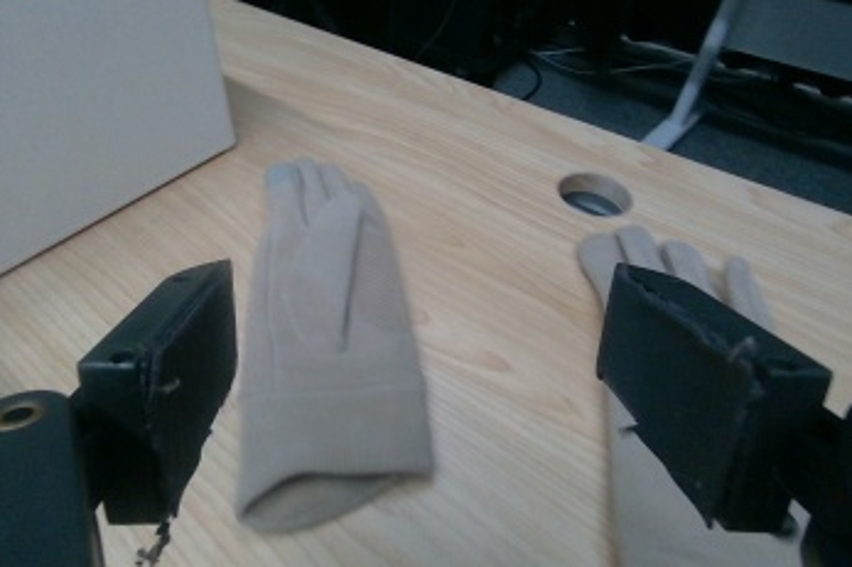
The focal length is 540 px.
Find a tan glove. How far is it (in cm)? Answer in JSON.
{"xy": [335, 438], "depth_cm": 23.0}
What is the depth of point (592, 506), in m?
0.223
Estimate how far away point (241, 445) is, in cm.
24.1
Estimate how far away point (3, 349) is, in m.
0.279
